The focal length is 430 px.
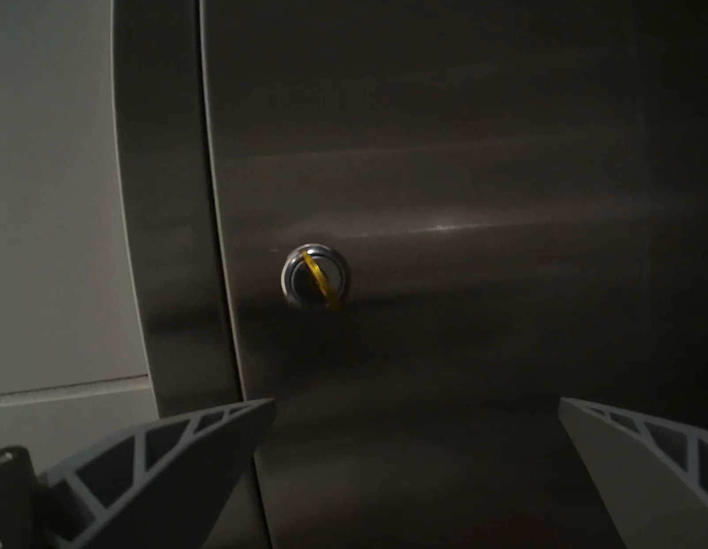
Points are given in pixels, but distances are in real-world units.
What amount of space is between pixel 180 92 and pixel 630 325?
0.192m

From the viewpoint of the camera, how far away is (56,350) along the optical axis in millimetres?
127

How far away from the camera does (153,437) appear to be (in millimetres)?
87

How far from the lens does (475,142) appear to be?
0.145 m

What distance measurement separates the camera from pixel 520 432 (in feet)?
0.525

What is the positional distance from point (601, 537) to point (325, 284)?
0.605 feet

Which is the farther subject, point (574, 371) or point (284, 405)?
point (574, 371)

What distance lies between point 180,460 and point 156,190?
7.7cm

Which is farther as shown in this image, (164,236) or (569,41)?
(569,41)

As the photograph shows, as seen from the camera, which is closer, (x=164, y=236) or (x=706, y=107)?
(x=164, y=236)

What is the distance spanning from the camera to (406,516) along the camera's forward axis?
152mm

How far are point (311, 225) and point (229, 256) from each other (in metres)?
0.026

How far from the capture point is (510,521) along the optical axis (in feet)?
0.537

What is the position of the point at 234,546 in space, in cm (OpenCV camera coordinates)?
(-4.2, 9.1, 13.8)

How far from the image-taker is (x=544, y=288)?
156 mm

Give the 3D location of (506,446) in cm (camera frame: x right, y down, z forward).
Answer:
(5.9, 6.8, 15.9)

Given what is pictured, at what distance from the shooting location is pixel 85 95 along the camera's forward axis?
0.123 meters

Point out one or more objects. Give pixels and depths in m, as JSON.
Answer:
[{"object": "brass key", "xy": [319, 285], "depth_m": 0.136}]
